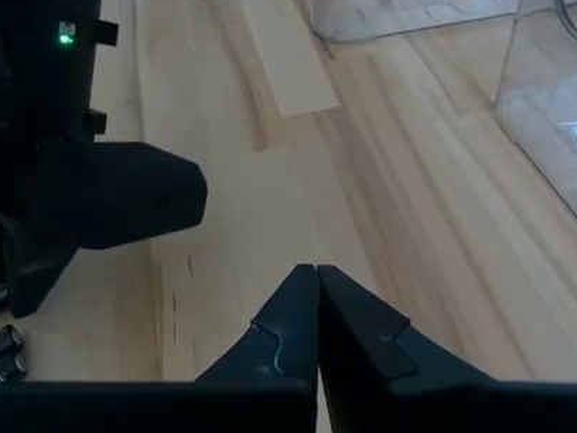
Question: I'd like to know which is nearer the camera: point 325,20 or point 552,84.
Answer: Point 552,84

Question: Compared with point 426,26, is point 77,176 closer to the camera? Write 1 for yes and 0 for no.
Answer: 1

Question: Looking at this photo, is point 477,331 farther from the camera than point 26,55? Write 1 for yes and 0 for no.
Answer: 1

